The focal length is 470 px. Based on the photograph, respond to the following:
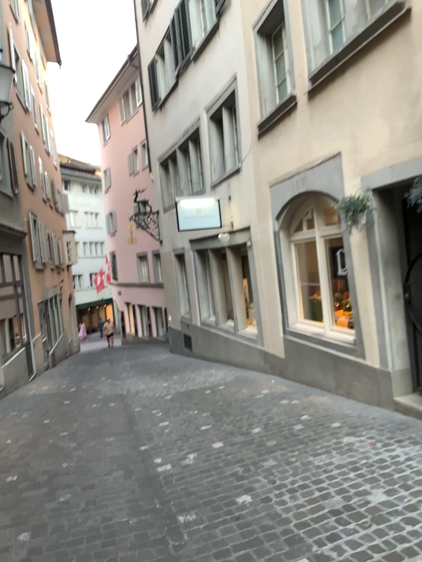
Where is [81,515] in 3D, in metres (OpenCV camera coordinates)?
(-0.90, 1.64, 3.27)

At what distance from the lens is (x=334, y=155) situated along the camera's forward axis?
4848mm

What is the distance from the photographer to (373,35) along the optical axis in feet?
13.6

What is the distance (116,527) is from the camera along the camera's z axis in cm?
307

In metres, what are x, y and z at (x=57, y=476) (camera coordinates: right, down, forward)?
(-1.31, 1.68, 4.02)

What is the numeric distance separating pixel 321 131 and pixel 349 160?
50cm

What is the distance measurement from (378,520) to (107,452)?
267 centimetres

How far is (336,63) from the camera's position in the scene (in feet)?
15.1

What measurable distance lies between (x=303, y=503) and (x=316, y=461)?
0.64m

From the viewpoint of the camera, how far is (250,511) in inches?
119

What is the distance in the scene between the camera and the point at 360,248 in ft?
15.4

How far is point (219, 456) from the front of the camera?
4066 mm

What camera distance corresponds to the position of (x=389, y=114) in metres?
4.08

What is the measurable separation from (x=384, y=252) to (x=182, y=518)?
2978 millimetres

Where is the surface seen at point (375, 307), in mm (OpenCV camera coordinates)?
(1589, 272, 4582)

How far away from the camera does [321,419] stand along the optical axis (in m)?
4.59
